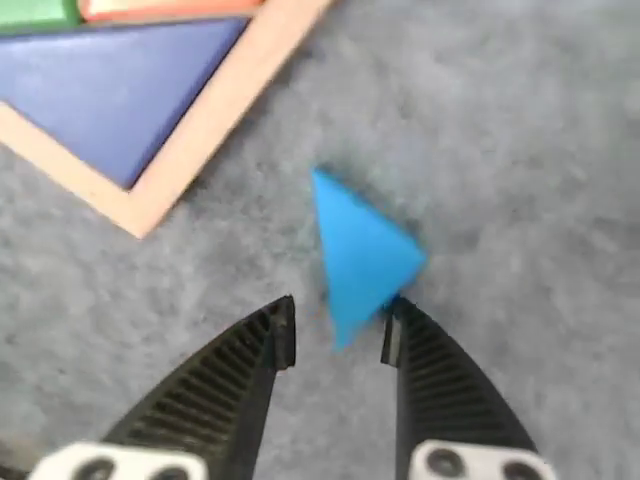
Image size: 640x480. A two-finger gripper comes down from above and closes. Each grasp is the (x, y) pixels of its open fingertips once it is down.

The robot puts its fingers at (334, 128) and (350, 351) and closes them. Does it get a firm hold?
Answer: Yes

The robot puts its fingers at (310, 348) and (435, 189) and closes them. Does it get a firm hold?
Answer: Yes

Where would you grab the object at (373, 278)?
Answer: [[265, 226], [464, 267]]

